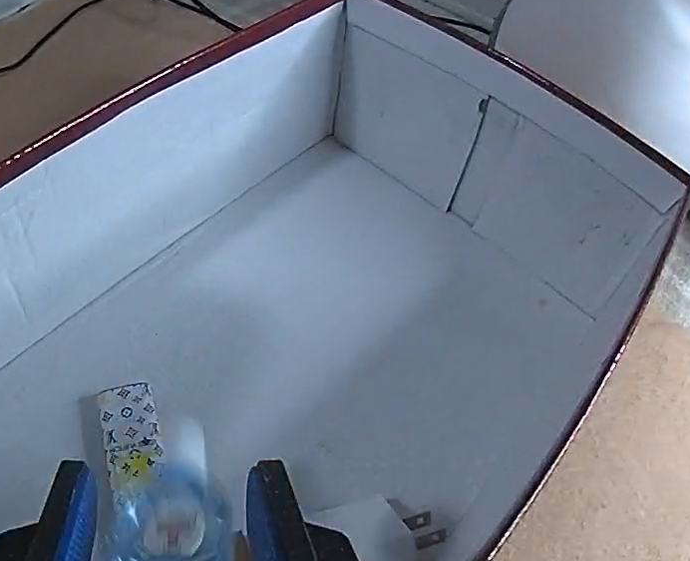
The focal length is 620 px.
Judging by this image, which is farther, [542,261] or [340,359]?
[542,261]

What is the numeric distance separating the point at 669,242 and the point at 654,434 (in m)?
0.12

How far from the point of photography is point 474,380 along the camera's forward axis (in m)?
0.27

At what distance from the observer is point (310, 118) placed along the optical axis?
0.33m

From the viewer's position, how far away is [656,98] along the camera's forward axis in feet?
1.02

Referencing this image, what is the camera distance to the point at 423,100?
0.30 m

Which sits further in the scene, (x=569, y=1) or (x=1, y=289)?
(x=569, y=1)

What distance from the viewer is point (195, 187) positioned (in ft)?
0.91

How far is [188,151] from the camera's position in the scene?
256 mm

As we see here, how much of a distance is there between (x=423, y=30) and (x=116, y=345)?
0.20 meters

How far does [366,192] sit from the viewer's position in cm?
33.4

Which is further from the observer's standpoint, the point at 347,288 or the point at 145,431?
the point at 347,288

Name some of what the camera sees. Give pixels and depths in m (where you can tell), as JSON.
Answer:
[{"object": "white plug adapter", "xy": [407, 526]}, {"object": "patterned flat case", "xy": [130, 436], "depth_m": 0.218}]

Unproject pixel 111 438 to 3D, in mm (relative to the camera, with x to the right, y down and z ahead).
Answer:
(-88, 61, 216)

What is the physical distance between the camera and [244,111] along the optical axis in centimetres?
27.3

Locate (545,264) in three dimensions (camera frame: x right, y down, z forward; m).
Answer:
(0.107, -0.010, 0.312)

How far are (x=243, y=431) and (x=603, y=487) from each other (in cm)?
16.6

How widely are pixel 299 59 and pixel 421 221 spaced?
0.10 meters
